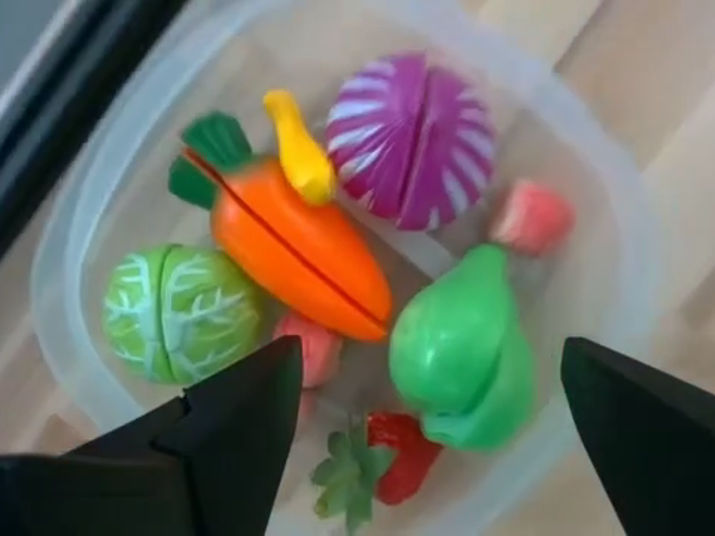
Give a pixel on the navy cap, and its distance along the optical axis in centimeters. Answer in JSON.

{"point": null, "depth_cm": null}

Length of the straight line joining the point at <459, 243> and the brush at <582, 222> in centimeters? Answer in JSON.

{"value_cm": null}

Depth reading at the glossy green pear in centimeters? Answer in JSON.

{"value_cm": 14.1}

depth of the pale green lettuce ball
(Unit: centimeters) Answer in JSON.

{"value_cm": 15.4}

